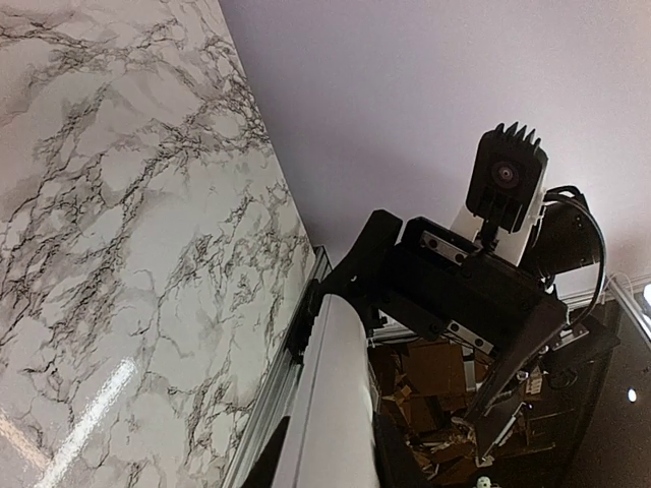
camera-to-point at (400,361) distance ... 2388 mm
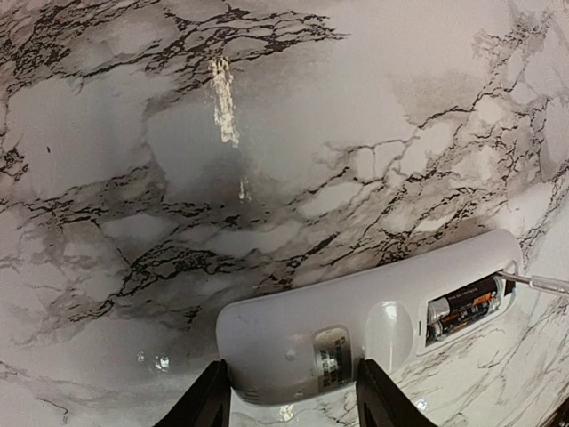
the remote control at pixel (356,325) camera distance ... 91 mm
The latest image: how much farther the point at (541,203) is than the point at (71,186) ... 58 mm
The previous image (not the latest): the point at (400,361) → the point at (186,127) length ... 2310 mm
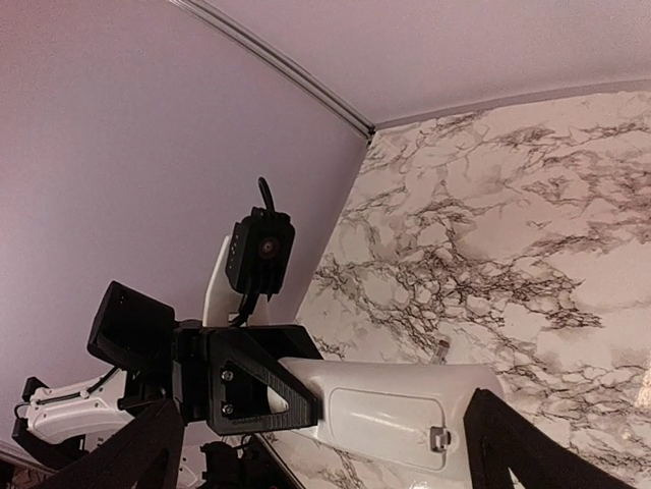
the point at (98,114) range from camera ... 546 mm
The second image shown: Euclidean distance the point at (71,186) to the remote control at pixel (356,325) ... 104 mm
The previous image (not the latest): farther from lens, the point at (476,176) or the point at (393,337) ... the point at (476,176)
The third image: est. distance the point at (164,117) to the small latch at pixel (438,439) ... 692 mm
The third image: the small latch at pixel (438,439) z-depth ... 99 mm
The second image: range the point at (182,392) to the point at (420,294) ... 99 mm
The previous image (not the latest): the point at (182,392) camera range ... 101 mm
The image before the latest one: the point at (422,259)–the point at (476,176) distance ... 52 mm
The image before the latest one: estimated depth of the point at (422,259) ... 107 mm
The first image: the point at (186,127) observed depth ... 408 mm
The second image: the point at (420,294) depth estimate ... 98 mm
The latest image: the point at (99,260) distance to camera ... 571 mm
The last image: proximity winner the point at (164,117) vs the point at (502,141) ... the point at (502,141)
